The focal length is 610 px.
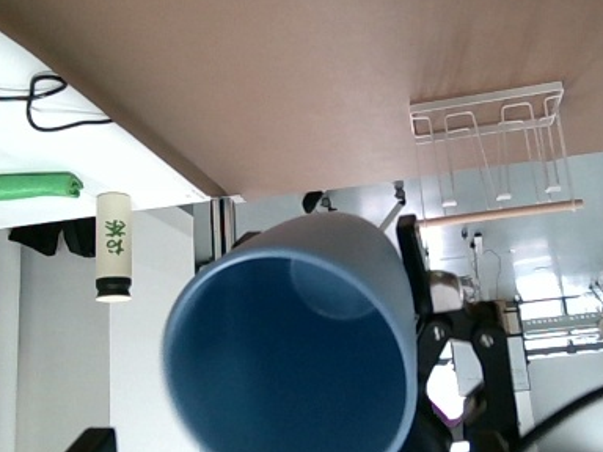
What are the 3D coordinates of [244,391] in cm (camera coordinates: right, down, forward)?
(-1.7, 5.1, 19.0)

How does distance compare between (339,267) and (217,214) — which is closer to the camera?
(339,267)

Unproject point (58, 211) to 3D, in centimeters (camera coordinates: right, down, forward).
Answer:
(-50.7, -3.2, 130.5)

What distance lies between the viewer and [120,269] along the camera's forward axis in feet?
4.021

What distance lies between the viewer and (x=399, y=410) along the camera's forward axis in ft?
0.544

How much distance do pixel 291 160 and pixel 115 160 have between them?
0.307 m

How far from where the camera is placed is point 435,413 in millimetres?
317

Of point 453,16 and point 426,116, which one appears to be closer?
point 453,16

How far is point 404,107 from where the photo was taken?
930 millimetres

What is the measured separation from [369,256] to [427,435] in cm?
17.3

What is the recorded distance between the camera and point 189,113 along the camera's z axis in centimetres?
90.6

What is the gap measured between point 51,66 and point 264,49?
262mm

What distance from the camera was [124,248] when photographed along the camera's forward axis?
124.1 centimetres

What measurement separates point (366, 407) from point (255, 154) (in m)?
0.926

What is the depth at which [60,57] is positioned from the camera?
0.741 m

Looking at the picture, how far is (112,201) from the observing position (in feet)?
4.063

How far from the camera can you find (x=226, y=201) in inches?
50.89

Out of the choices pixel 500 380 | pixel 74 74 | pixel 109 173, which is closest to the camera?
pixel 500 380

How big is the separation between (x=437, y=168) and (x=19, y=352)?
2120 millimetres

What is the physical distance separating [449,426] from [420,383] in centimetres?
2.7

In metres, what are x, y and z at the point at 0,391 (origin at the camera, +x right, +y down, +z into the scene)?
(-1.191, 0.659, 2.479)

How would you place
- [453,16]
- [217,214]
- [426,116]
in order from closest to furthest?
[453,16] < [426,116] < [217,214]

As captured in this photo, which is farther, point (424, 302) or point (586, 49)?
point (586, 49)
